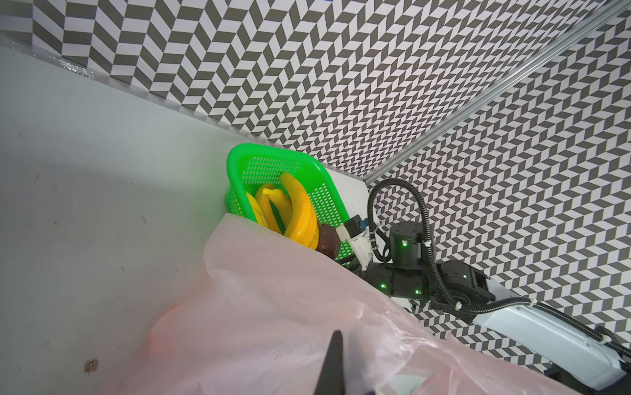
[request] Quick sanity check: the point at 220,58 more than 200 millimetres out from the camera? Write 1 for yes and 0 for no.
[reply] 1
[request] I need to know which is nearer the camera, the point at 211,52 or the point at 475,234.
[reply] The point at 211,52
[request] Could you estimate how far the point at 205,174 is from the camera?
[reply] 416 millimetres
[request] between the point at 87,378 and the point at 113,238 which is further from camera
[reply] The point at 113,238
[request] I need to know if the point at 358,246 is closer than 690 millimetres to the camera. Write 1 for yes and 0 for no.
[reply] 1
[request] How far is the point at 113,238 away from the point at 220,58?
[reply] 324 millimetres
